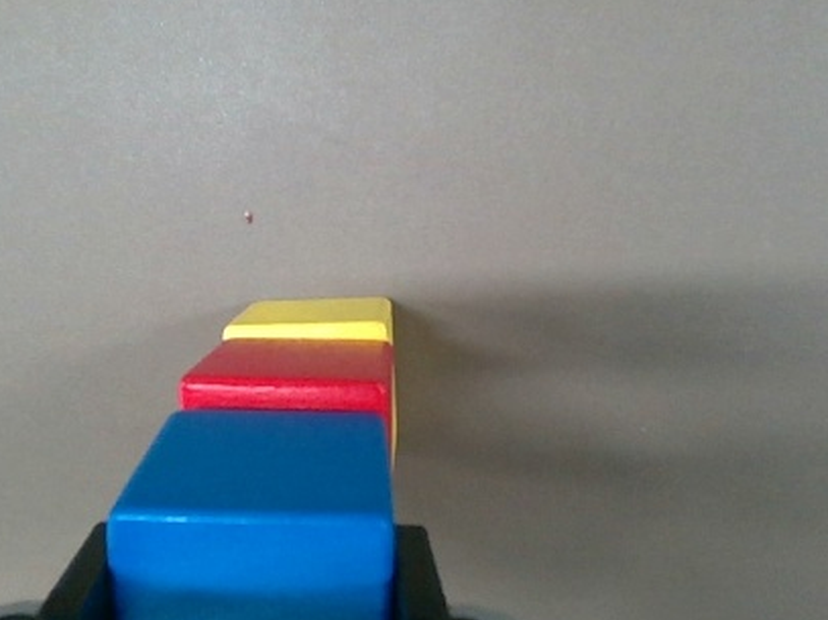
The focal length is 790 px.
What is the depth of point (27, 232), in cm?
28.6
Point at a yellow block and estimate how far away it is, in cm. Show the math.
Pixel: (306, 318)
Edge pixels: (230, 321), (391, 321)
Span in the image = 391 − 230 = 161 px
Actual span ≈ 4.9 cm
Depth = focal length × actual span ÷ span in the image = 790 × 4.9 ÷ 161 = 24.0 cm
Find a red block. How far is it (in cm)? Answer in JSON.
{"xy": [285, 385], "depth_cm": 17.4}
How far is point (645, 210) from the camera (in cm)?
26.0
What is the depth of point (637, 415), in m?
0.27
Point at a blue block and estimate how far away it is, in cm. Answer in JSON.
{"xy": [253, 578], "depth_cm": 12.8}
